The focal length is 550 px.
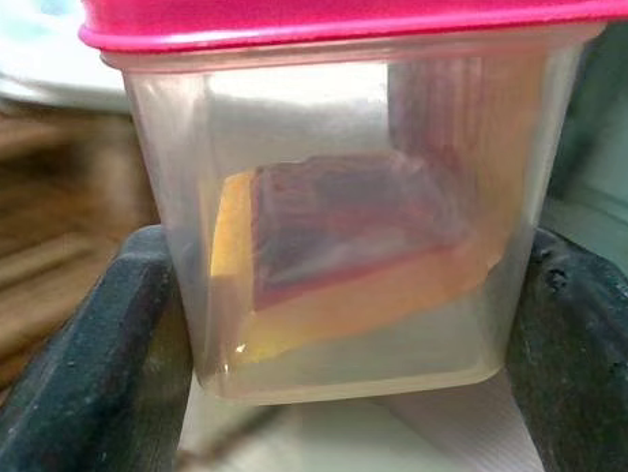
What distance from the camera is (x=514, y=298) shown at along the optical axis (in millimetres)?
84

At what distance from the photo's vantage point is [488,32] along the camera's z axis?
0.061 metres

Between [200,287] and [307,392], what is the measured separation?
0.092ft

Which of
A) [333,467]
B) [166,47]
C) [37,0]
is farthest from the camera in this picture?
[333,467]

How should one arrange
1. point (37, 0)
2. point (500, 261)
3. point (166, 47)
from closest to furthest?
point (166, 47)
point (500, 261)
point (37, 0)

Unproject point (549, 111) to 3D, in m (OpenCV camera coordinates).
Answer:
(0.029, -0.015, 0.067)

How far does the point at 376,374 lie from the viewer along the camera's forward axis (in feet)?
0.298

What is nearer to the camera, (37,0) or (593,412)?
(593,412)

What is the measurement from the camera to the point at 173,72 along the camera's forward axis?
0.199 feet

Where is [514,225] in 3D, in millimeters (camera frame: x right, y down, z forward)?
(27, -1, 76)

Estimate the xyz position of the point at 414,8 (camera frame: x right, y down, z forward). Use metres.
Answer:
(0.010, -0.023, 0.056)

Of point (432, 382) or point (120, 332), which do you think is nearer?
point (120, 332)

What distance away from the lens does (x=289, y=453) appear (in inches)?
34.60

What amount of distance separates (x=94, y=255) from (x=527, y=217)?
546 millimetres

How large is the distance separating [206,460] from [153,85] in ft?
2.865

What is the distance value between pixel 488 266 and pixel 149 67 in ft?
0.173

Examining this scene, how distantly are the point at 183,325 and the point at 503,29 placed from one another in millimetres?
56

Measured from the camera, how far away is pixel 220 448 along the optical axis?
0.862 meters

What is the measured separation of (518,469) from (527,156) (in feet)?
3.130

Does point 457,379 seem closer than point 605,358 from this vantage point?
No

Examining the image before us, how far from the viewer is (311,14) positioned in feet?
0.182

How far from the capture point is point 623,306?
0.221ft

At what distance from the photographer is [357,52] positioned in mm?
60
